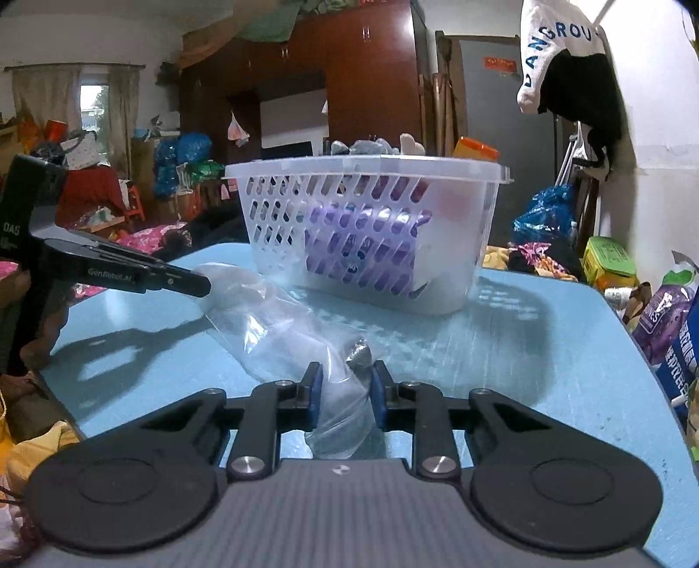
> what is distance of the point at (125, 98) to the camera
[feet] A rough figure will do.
9
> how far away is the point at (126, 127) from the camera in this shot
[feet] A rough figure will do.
9
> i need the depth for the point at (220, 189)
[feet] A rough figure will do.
10
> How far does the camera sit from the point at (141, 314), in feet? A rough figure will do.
1
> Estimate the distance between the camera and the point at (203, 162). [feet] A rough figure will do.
9
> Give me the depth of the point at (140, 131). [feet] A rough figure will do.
9
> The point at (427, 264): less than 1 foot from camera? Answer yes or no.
Yes
